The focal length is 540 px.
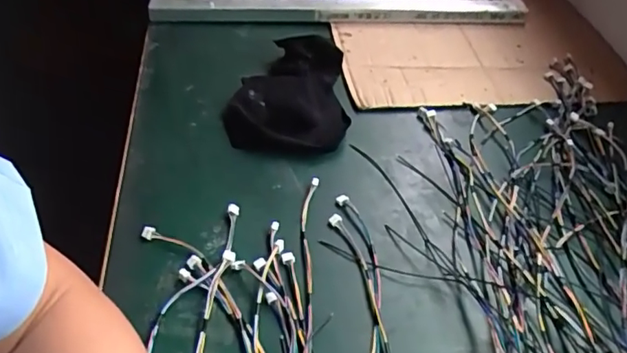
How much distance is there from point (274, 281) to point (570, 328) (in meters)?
0.228

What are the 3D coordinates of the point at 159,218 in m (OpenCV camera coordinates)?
(-0.135, 0.037, 0.473)

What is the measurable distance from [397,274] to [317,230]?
0.268 feet

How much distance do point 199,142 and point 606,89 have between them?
0.502 m

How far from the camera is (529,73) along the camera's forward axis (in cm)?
69.6

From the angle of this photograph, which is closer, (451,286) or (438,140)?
(451,286)

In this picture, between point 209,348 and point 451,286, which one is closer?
point 209,348

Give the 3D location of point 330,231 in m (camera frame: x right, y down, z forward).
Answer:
(0.015, 0.049, 0.483)

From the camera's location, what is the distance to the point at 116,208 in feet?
1.592

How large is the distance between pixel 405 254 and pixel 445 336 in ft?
0.261

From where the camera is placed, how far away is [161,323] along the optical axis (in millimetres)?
407

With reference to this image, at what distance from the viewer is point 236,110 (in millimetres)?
575

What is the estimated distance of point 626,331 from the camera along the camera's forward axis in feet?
1.370

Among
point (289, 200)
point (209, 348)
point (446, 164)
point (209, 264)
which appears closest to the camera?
point (209, 348)

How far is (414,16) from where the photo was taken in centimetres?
76.2

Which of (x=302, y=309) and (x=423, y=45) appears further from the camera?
(x=423, y=45)

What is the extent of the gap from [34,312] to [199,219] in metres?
0.180

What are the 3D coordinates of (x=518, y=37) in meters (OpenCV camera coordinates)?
(0.284, -0.192, 0.750)

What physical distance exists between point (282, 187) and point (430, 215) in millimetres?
143

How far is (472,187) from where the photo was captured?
1.741 feet

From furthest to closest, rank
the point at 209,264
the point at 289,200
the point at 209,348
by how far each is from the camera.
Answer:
the point at 289,200 → the point at 209,264 → the point at 209,348

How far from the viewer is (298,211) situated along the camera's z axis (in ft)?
1.622

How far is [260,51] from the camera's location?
694mm
